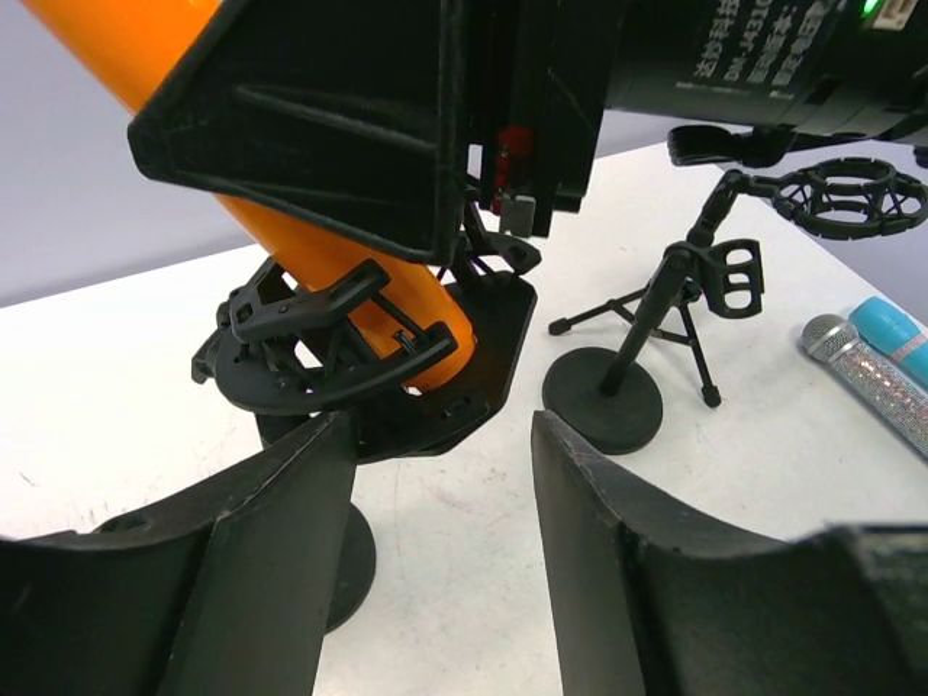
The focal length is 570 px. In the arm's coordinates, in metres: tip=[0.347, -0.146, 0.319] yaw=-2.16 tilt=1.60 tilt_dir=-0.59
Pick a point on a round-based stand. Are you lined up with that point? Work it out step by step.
Round-based stand: pixel (619, 424)
Going straight down, the gripper lands at: (440, 428)
Gap right in the image ≈ 0.187 m
Gap up in the image ≈ 0.207 m
Image right, in the arm's axes = (cos(yaw), sin(yaw)) = (cos(-2.16), sin(-2.16)) = (-0.556, -0.831)
Image up, in the arm's axes = (-sin(yaw), cos(yaw)) = (0.831, -0.556)
Move = gap right × image right + gap up × image up = 0.187 × (-0.556, -0.831) + 0.207 × (0.831, -0.556) = (0.068, -0.270) m
Target = tip + move = (0.347, -0.146) + (0.068, -0.270) = (0.415, -0.416) m
Distance to move = √(0.068² + (-0.270)²) = 0.278 m
Lined up (within 0.02 m)? 0.278 ≥ 0.02, so no
